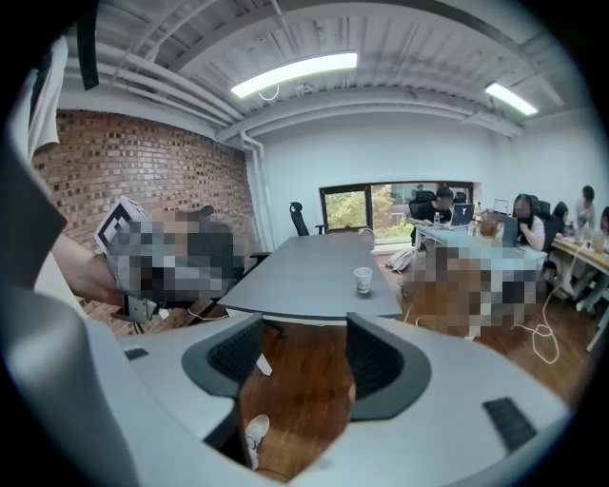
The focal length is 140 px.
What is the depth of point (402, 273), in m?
1.794
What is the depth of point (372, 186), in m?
2.389
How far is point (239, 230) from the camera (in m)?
2.274
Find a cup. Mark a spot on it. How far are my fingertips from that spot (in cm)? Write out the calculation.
Where the fingertips would meet: at (296, 309), depth ≈ 10.7 cm
Cup: at (360, 280), depth ≈ 53.5 cm
Ahead = object depth - fingertip depth = 53.5 - 10.7 = 42.8 cm
Right of the fingertips ≈ 22.2 cm
Down from the fingertips ≈ 9.8 cm
Straight-line distance = √(ahead² + right² + down²) = √(42.8² + 22.2² + 9.8²) = 49.2 cm
